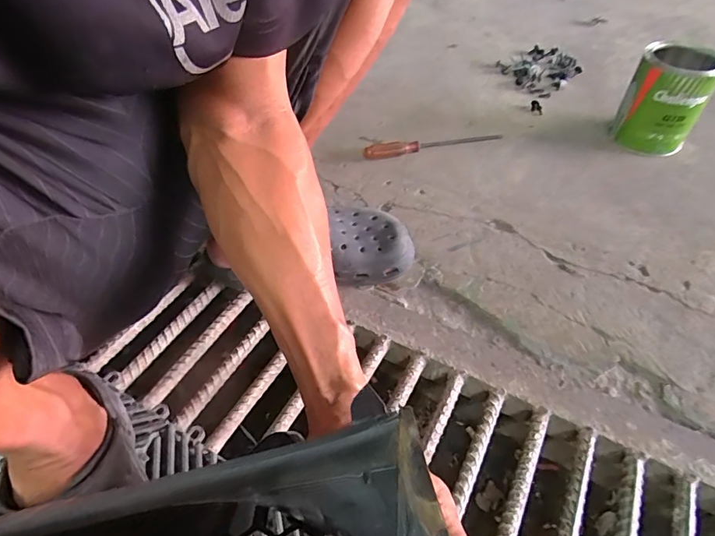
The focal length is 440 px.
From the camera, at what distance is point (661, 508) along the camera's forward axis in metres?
0.500

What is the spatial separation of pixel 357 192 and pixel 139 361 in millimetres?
374

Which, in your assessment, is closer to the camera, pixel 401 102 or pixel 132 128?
pixel 132 128

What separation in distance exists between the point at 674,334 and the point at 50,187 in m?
0.595

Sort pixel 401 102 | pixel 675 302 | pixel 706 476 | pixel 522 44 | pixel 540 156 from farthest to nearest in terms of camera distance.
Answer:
1. pixel 522 44
2. pixel 401 102
3. pixel 540 156
4. pixel 675 302
5. pixel 706 476

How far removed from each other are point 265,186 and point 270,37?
9.4 cm

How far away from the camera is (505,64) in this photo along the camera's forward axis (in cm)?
95.3

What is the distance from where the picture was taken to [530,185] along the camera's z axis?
26.98 inches

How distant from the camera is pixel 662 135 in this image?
69.7 cm

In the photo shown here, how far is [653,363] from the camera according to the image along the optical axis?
489mm

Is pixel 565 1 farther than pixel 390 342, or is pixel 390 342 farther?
pixel 565 1

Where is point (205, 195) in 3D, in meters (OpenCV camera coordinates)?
(-0.111, -0.053, 0.325)

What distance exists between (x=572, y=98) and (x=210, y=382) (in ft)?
2.618

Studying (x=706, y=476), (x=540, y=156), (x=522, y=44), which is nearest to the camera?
(x=706, y=476)

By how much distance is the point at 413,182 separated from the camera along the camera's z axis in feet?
2.211

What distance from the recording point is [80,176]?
26.4 cm

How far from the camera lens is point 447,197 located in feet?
2.138

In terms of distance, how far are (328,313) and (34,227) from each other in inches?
7.10

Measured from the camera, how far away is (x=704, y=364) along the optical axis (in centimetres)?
48.4

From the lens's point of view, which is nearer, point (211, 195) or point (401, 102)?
point (211, 195)

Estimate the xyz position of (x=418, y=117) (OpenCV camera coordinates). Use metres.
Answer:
(0.109, -0.267, 0.787)

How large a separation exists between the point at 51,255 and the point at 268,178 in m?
0.139

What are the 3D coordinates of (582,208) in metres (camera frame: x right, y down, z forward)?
(0.322, -0.085, 0.633)
